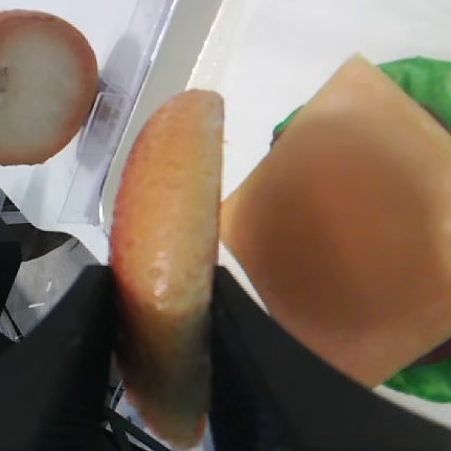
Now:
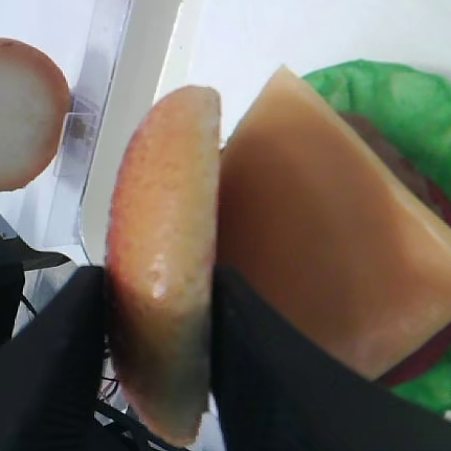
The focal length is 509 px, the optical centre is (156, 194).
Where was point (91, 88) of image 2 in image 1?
[120, 72]
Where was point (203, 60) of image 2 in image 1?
[244, 52]
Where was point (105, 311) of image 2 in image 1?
moved
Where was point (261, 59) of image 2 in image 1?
[304, 54]
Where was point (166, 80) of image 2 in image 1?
[203, 68]
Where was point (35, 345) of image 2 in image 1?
on the gripper
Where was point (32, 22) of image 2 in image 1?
[61, 4]
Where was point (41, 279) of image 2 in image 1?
hidden
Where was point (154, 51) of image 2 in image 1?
[194, 40]
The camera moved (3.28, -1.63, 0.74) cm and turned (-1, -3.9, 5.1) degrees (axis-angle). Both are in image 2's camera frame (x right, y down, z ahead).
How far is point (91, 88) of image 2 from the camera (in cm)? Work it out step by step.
Same point in image 1: (120, 72)
Lens distortion: small
Without the rotation = (120, 72) rotated by (1, 3.9, -5.1) degrees = (143, 65)
Parallax in x = 143 - 91 = 52 px
Pixels from centre = 143 - 156 = -13 px
Depth = (focal length · move right - pixels from centre · move ahead) / parallax = (509 · 3.28 - (-13) · 0.74) / 52 = (1669.52 - (-9.62)) / 52 = 1679.14 / 52 = 32.3 cm
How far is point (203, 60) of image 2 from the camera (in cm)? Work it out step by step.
Same point in image 1: (244, 52)
Lens distortion: small
Without the rotation = (244, 52) rotated by (1, 3.9, -5.1) degrees = (267, 31)
Parallax in x = 267 - 203 = 64 px
Pixels from centre = 267 - 156 = 111 px
Depth = (focal length · move right - pixels from centre · move ahead) / parallax = (509 · 3.28 - 111 · 0.74) / 64 = (1669.52 - 82.14) / 64 = 1587.38 / 64 = 24.8 cm
